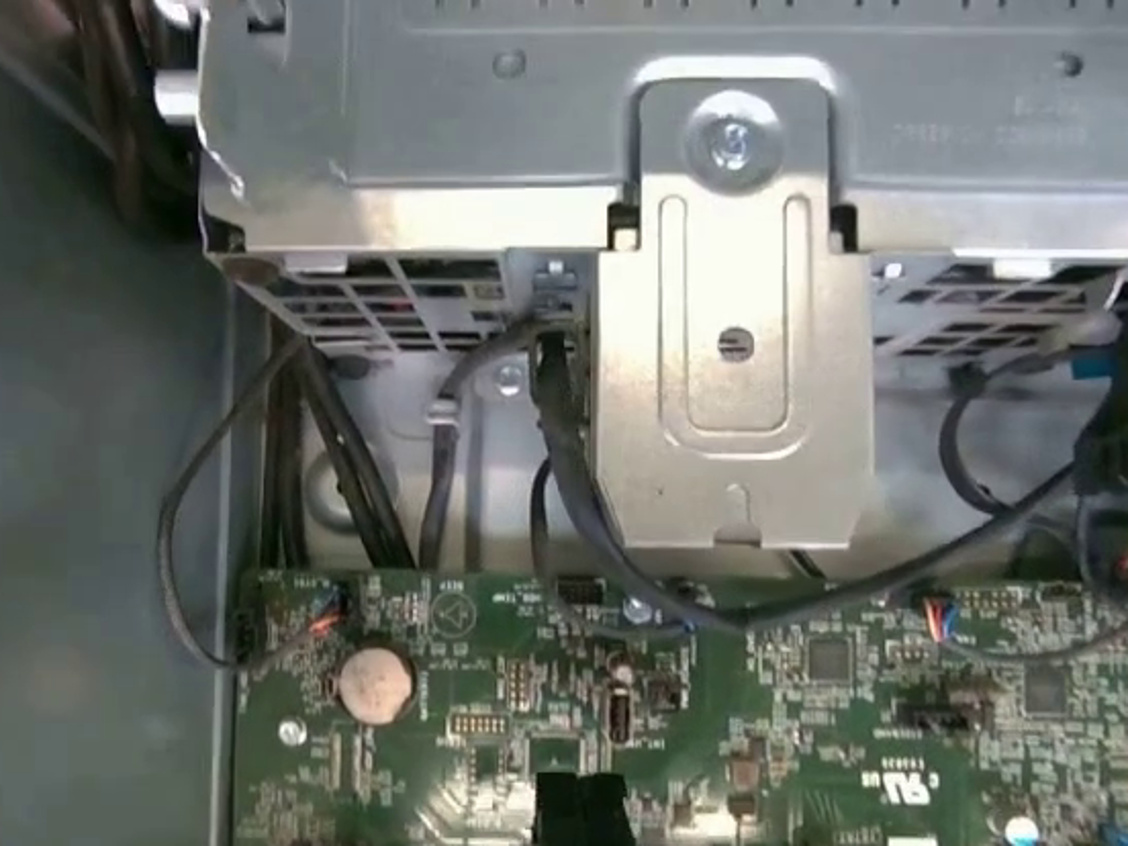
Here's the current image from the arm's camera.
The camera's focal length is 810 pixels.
Q1. Is the coin battery too wide for the fingers, given they open to 0.9 cm? Return a boolean.
A1. True

Q2. Which direction must the coin battery be moved, horizontally, to be centred in the photograph?
A2. Right

Q3. In comparison with the coin battery, is the metal drive cage positioned left or right in the photo?
A3. Right

Q4. To land on the coin battery, should the metal drive cage move up or down on screen?
A4. Down

Q5. Imagine the robot picked up the coin battery and placed it at the metal drive cage. Would it have moved the object closer to the camera or farther from the camera?
A5. Closer

